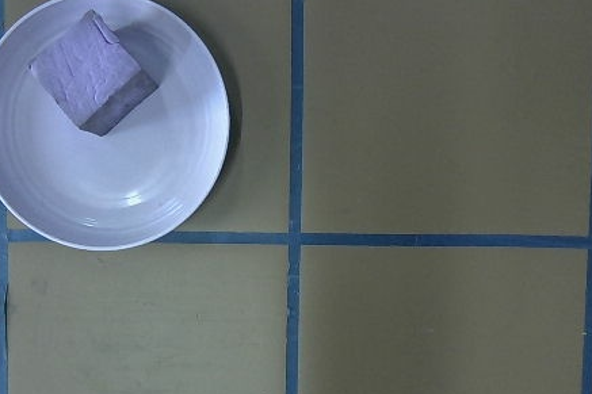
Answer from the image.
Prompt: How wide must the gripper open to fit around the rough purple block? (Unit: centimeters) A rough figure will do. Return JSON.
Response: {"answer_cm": 7}

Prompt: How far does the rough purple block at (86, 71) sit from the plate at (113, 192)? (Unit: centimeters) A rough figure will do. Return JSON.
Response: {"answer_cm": 10}

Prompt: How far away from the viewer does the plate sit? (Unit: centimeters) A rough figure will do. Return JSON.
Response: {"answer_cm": 51}

